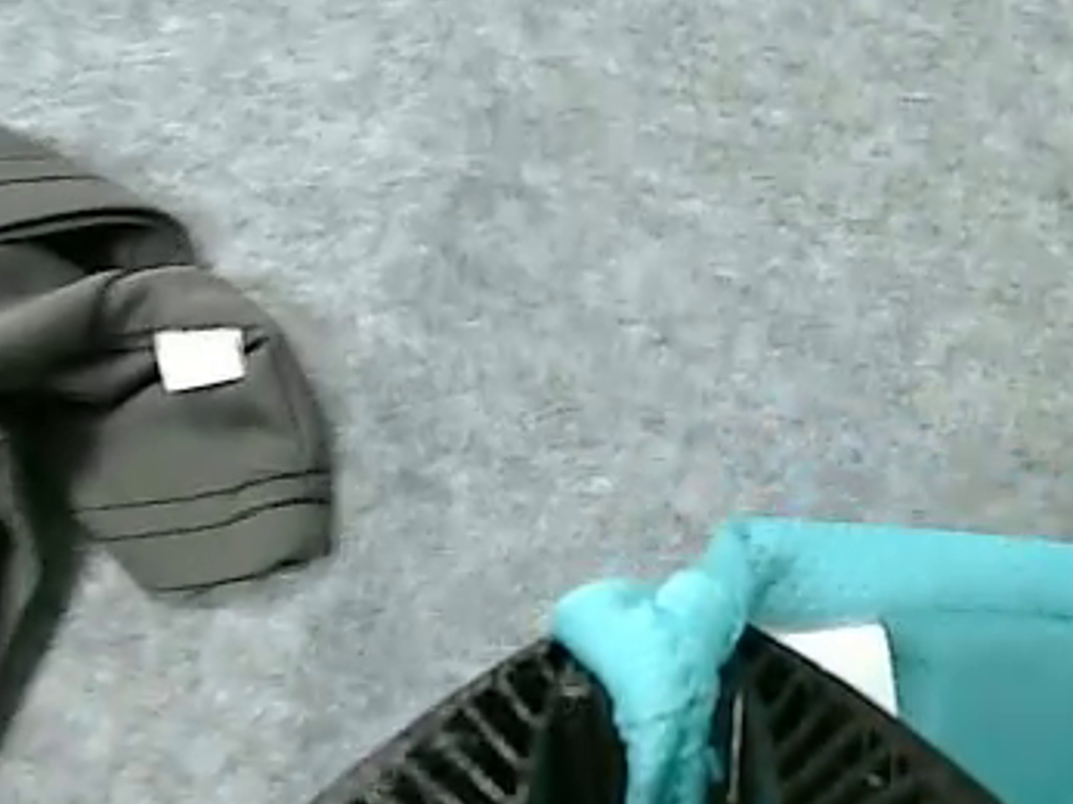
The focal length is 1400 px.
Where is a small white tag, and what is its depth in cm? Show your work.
Position in the image: (199, 357)
Opposite edges: (159, 362), (242, 356)
Apparent size = sqrt((242 - 159)**2 + (362 - 356)**2) = 83 px
Actual size ~ 1.6 cm
Depth = focal length * actual size / apparent size = 1400 * 1.6 / 83 = 27.0 cm
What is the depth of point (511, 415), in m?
0.312
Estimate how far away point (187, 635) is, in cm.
28.9
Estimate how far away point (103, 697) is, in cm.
28.2
